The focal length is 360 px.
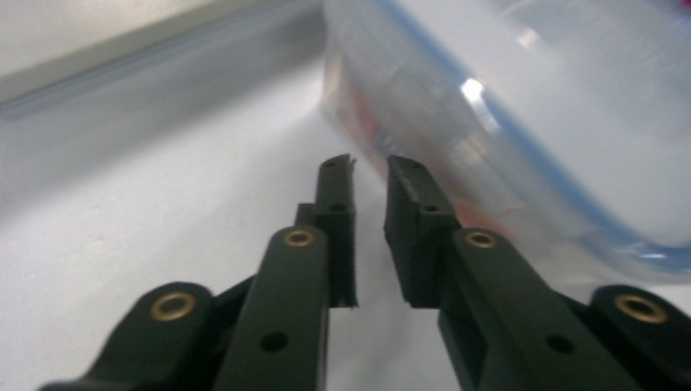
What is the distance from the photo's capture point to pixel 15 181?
0.121 meters

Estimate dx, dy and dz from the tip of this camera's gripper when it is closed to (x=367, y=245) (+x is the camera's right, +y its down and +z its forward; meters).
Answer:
(-0.002, 0.015, 0.010)

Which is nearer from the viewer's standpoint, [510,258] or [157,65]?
[510,258]

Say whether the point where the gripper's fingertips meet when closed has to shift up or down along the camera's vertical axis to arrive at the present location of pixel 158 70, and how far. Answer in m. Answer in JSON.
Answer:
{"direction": "up", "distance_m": 0.056}

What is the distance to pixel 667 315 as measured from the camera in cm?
6.0

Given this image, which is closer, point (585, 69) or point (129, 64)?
point (129, 64)

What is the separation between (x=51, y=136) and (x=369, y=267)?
128mm

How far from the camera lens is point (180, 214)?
126 millimetres

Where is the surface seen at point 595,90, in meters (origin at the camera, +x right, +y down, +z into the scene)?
(0.136, -0.057, 0.190)

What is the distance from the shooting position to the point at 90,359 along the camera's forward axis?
10.2cm

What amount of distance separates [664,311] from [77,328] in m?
0.144

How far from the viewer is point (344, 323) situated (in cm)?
11.8

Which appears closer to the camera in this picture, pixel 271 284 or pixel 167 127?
pixel 271 284

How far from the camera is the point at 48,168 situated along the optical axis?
0.411 ft

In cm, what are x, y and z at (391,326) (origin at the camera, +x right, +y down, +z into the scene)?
(1.6, 4.5, 12.0)

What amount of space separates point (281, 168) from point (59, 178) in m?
0.078

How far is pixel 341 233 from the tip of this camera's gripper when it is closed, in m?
0.032

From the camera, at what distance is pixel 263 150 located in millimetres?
143

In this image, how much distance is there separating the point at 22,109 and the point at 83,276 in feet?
0.242

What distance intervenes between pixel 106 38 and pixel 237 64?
0.050m

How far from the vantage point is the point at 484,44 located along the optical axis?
0.643 feet

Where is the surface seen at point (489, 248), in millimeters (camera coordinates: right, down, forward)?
(30, 11, 73)

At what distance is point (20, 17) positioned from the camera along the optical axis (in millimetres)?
134

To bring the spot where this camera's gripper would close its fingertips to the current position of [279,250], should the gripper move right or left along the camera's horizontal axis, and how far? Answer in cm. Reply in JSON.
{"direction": "left", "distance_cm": 2.3}

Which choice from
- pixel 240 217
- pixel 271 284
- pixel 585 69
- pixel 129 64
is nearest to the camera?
pixel 271 284

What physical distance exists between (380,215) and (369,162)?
0.082ft

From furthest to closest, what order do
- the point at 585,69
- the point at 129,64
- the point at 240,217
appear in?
the point at 585,69 > the point at 129,64 > the point at 240,217
